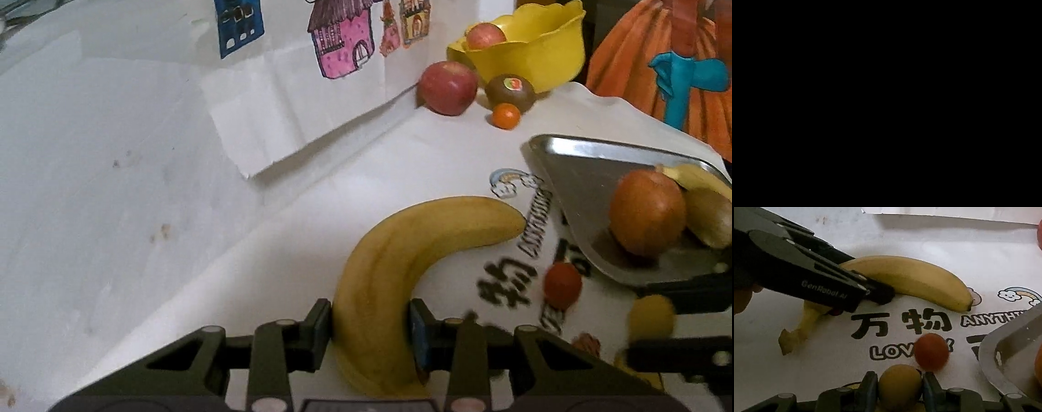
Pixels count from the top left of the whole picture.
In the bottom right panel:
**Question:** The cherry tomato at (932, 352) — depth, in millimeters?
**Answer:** Approx. 181 mm

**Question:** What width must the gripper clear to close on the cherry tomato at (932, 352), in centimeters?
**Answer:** Approx. 2.5 cm

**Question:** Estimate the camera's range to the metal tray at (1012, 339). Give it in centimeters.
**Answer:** Approx. 20.0 cm

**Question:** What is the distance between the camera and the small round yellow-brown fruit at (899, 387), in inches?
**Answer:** Approx. 4.9 in

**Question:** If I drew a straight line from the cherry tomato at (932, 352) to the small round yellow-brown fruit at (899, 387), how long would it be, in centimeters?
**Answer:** Approx. 6.1 cm

